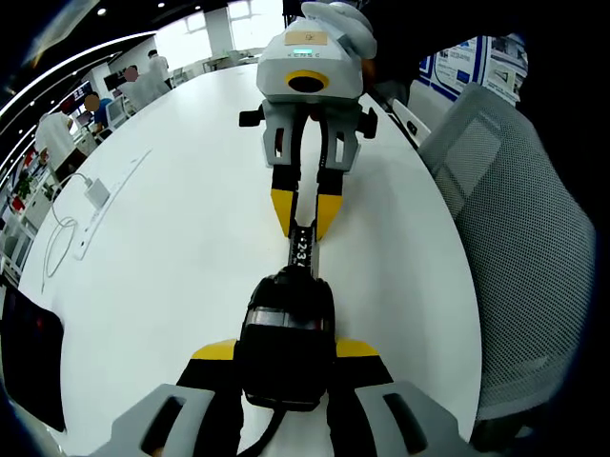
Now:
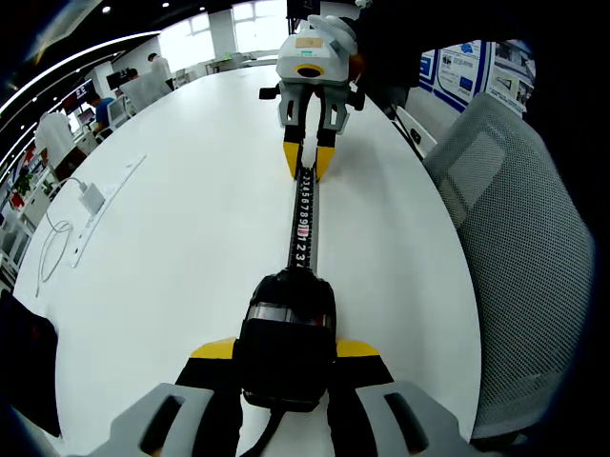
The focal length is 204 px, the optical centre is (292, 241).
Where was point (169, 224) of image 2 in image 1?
[172, 215]
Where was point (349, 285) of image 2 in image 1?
[346, 266]
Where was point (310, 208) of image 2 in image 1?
moved
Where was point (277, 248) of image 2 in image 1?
[277, 233]
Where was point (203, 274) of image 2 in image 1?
[206, 260]
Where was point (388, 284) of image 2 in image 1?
[385, 265]
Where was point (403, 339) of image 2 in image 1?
[402, 318]
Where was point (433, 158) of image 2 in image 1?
[427, 147]
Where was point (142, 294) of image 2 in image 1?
[147, 283]
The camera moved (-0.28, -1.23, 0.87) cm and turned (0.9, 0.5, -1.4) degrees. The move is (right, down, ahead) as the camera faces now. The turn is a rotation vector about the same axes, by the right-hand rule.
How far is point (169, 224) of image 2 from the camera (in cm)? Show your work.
Same point in image 1: (172, 215)
Lens distortion: too large to triangulate
Depth ≈ 22.4 cm
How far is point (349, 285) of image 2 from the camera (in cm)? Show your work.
Same point in image 1: (346, 266)
Lens distortion: small
Without the rotation = (346, 266) rotated by (-0.9, -0.5, 1.4) degrees = (344, 270)
Parallax in y = 270 − 285 = -15 px
Pixels from centre = 270 − 241 = 29 px
Depth = (focal length × move down − pixels from centre × move ahead) ÷ parallax = (204 × (-1.23) − 29 × 0.87) ÷ (-15) = (-250.92 − 25.23) ÷ (-15) = -276.15 ÷ (-15) = 18.4 cm
